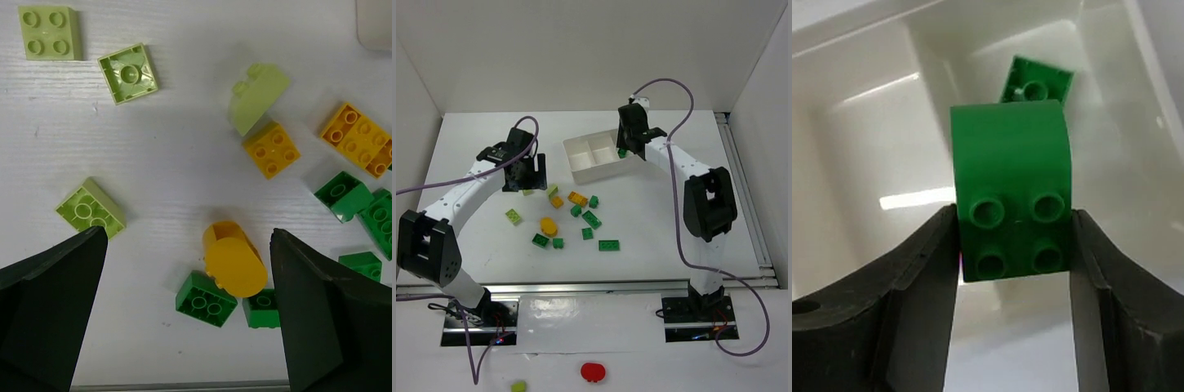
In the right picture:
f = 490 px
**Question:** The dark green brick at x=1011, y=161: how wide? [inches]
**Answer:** 1.2

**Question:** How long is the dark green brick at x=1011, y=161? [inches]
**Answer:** 1.9

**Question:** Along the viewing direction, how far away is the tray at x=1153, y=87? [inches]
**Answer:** 6.9

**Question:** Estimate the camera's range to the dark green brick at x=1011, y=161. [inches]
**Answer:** 5.0

